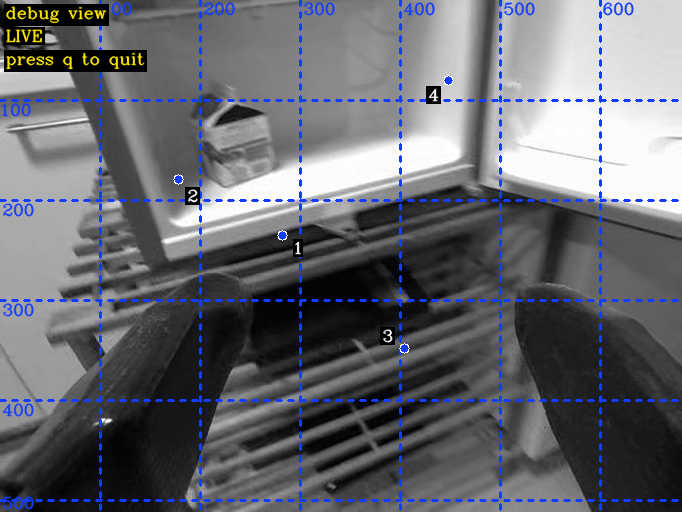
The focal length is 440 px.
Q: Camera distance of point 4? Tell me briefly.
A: The depth at point 4 is 0.510 m.
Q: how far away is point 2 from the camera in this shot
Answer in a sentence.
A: From the viewpoint of this photo, point 2 is 0.509 m away.
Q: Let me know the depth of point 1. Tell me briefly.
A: The depth at point 1 is 0.476 m.
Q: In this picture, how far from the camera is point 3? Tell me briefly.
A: The distance between the lens and point 3 is 0.588 m.
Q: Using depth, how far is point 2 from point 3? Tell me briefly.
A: Straight-line distance, point 2 to point 3: 0.360 m.
